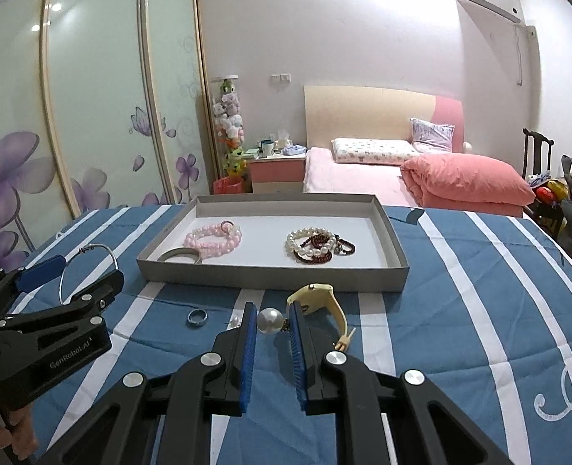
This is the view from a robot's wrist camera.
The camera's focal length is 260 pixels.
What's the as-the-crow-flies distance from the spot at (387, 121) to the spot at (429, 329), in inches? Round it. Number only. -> 84
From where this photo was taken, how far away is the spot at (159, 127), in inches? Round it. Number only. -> 55
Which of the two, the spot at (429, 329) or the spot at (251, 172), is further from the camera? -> spot at (251, 172)
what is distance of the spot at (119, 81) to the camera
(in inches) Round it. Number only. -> 40
